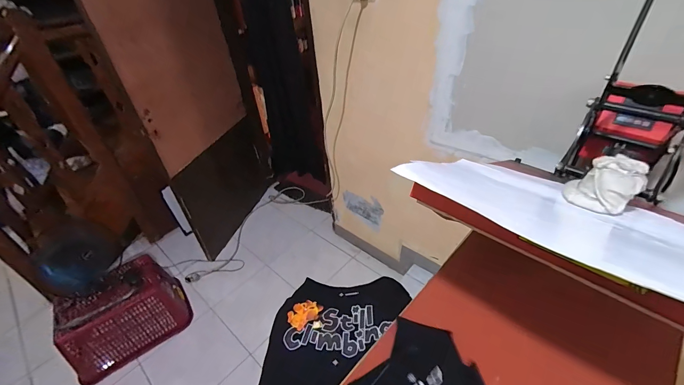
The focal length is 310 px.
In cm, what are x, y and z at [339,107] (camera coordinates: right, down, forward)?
(-1.3, -38.8, 139.7)

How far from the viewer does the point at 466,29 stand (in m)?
0.90

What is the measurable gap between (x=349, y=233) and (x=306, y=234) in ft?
0.98

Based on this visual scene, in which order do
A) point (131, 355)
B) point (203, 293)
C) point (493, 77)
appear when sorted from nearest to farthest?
point (493, 77) → point (131, 355) → point (203, 293)

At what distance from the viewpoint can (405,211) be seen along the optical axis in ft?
5.35

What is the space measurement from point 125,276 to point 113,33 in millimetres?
1126

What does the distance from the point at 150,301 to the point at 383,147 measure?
1359 mm

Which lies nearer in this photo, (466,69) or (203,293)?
(466,69)

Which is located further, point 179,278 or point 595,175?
point 179,278

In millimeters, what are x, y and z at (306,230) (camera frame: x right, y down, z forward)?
(-245, 260, 2085)

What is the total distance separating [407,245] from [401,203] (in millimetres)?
233

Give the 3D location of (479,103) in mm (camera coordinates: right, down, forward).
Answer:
(416, -269, 926)

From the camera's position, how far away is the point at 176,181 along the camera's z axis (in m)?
1.85

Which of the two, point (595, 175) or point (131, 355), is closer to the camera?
point (595, 175)

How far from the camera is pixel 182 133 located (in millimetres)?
1549

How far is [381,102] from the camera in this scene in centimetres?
140.4

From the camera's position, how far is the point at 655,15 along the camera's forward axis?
0.62 m

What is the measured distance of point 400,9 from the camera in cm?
120.2

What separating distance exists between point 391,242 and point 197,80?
133.1 centimetres

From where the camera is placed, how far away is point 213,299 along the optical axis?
1688 millimetres

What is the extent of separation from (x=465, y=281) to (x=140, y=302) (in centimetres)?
144.0

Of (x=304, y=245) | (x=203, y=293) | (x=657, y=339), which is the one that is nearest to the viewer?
(x=657, y=339)

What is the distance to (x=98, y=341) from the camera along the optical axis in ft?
4.45
